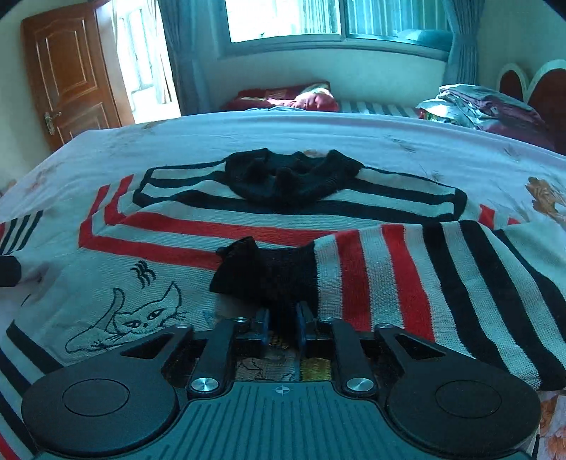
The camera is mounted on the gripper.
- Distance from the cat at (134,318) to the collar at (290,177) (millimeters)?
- 197 mm
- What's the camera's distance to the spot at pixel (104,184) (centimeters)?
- 33.7 cm
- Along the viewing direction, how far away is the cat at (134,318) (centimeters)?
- 16.8 cm
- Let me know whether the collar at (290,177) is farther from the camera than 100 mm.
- yes
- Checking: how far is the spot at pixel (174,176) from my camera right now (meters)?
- 0.311 m
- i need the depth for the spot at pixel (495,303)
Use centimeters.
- 13.5 cm
